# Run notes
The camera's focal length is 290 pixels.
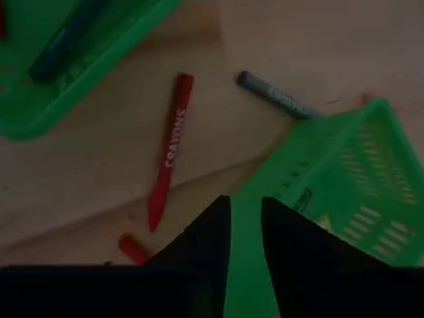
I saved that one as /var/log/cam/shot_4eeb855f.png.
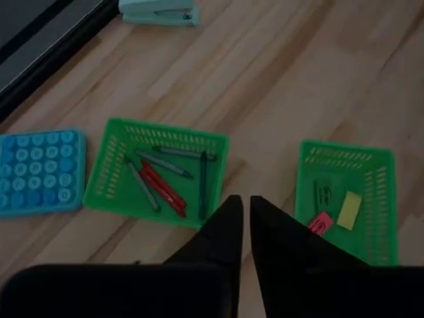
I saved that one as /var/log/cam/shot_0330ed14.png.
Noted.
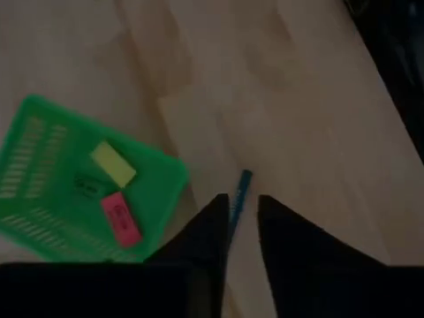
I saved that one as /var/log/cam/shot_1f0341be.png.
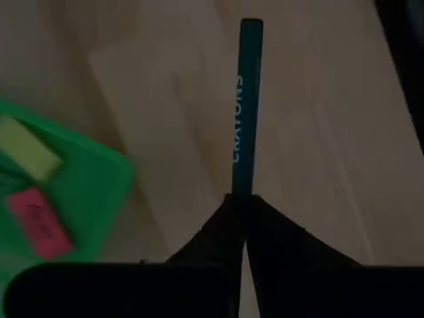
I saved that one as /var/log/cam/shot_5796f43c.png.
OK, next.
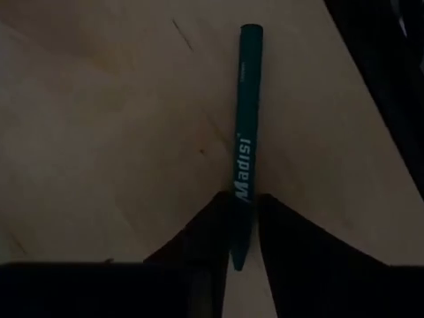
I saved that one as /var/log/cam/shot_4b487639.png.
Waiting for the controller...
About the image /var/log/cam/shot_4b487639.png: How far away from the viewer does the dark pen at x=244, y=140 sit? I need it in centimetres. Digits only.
8.1
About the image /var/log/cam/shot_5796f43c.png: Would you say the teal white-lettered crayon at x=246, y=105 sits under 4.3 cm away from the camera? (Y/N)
N
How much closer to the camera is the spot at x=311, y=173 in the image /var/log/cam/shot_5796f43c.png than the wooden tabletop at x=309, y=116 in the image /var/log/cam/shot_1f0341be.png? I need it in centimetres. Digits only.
6.1
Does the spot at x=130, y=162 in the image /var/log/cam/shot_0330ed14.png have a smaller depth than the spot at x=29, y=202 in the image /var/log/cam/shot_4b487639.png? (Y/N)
N
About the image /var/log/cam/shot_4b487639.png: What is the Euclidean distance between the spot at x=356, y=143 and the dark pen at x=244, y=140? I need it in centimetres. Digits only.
3.4
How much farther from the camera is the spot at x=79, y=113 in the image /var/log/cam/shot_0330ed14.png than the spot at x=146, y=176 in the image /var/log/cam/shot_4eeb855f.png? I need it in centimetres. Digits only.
26.2
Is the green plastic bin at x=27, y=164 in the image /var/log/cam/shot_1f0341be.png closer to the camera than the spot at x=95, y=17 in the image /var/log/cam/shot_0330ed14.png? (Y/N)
Y
